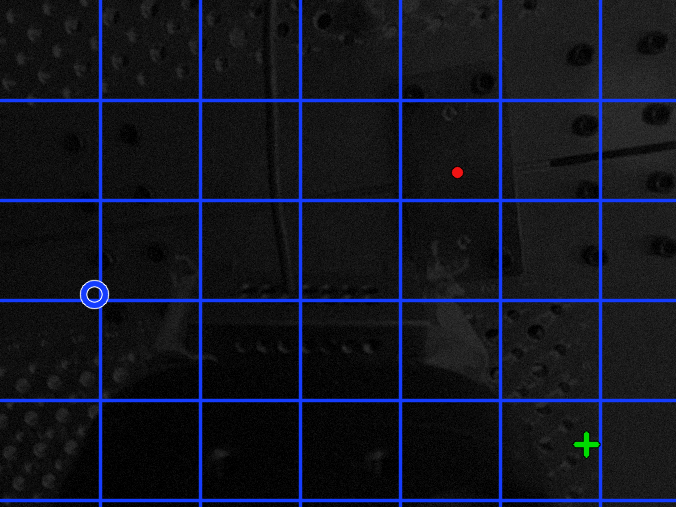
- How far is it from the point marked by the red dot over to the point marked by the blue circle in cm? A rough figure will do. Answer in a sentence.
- It comes to 20 centimeters.
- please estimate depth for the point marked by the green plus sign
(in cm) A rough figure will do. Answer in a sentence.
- The depth is 33 centimeters.
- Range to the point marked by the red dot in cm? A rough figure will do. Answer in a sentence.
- I'd say 30 centimeters.
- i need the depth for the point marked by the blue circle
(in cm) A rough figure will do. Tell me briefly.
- 34 centimeters.
